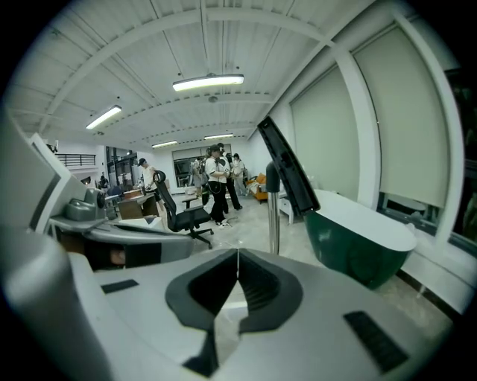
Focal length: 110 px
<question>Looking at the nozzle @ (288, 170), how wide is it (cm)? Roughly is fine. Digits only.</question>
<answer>5</answer>
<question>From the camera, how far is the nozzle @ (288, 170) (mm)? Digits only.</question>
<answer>218</answer>
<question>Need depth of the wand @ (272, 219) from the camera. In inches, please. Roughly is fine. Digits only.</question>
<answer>12</answer>
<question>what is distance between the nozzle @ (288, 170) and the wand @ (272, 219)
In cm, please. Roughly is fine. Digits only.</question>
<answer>15</answer>
